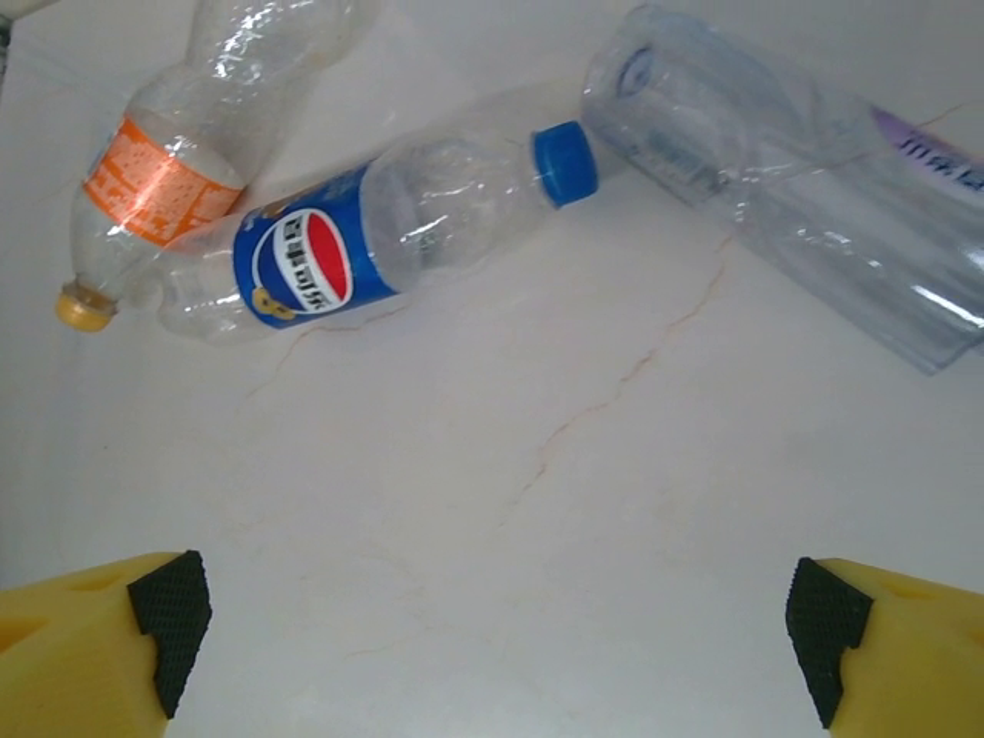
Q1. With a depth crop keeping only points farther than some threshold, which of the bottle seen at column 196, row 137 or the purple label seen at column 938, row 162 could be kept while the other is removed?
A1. the bottle

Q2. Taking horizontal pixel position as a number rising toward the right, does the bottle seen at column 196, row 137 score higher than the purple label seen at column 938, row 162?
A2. no

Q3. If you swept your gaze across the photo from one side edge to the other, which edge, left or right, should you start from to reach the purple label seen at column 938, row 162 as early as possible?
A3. right

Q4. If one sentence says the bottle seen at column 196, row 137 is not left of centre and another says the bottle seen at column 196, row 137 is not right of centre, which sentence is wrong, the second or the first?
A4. the first

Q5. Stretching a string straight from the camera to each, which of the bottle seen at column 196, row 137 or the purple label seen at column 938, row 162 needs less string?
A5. the purple label

